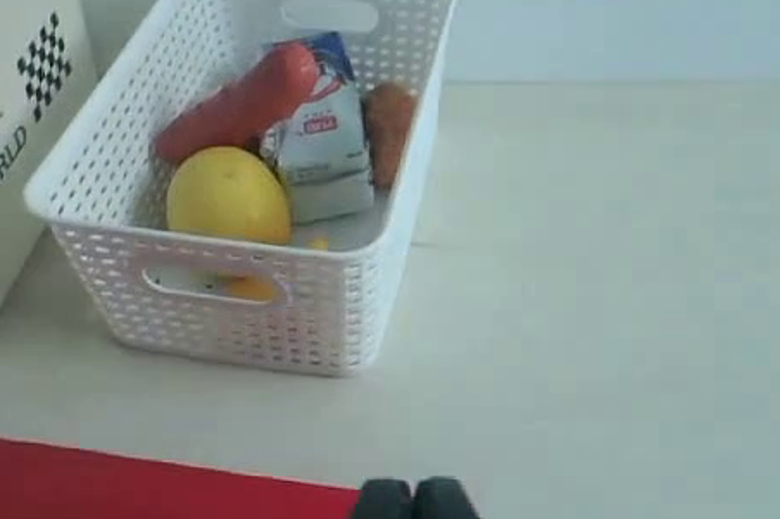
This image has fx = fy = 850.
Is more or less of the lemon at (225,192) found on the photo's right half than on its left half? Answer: less
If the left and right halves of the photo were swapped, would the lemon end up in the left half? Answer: no
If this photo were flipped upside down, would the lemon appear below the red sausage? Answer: no
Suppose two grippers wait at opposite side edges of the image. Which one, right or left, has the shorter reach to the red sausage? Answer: left
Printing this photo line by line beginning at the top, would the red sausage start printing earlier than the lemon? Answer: yes
